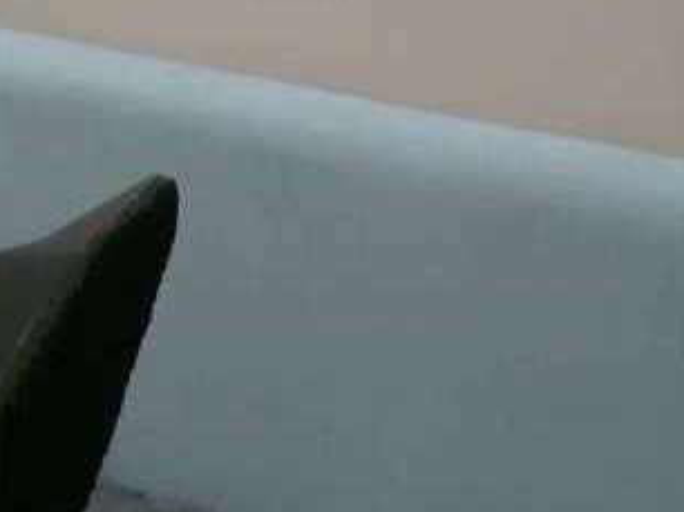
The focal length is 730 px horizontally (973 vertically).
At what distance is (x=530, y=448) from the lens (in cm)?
68.3

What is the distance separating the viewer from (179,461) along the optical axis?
863 millimetres

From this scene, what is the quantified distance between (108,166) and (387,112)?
336mm

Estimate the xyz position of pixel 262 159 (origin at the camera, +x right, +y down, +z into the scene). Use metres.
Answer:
(-0.081, -0.076, 0.764)

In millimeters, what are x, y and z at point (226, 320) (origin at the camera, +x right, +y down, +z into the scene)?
(-123, 52, 808)

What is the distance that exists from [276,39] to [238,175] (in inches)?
6.71

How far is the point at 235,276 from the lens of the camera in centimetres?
79.5

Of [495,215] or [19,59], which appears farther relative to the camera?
[19,59]

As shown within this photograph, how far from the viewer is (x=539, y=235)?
65.2 cm

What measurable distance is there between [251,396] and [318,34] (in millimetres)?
321

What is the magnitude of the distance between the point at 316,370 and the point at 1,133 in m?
0.462

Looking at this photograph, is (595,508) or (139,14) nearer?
(595,508)

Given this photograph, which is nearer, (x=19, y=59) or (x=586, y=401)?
(x=586, y=401)

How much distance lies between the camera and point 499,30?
2.521 feet

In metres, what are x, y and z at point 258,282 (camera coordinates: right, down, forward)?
(-0.087, 0.021, 0.784)

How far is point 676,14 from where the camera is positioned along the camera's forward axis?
2.276 ft

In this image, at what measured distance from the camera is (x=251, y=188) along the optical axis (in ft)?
2.534

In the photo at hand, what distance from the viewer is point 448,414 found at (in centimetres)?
71.3

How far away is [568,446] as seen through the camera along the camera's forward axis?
668 mm

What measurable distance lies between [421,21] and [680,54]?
0.903 feet

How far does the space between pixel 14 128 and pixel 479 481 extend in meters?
0.631
